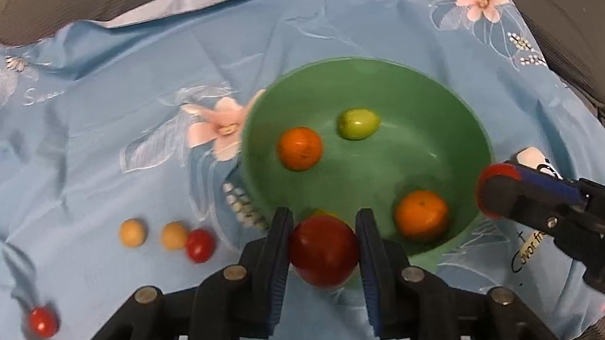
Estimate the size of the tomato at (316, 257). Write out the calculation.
Real size: about 2.5 cm
Opposite edges: (299, 275), (348, 226)
Size in pixels = sqrt((348 - 299)^2 + (275 - 226)^2) = 69 px
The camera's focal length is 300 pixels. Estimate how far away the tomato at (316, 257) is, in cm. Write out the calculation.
Depth = focal length * real size / size in pixels = 300 * 2.5 / 69 = 10.9 cm
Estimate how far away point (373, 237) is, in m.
0.096
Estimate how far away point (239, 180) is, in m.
0.247
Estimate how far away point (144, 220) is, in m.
0.241
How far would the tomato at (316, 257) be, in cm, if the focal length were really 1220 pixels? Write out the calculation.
Depth = focal length * real size / size in pixels = 1220 * 2.5 / 69 = 44.2 cm
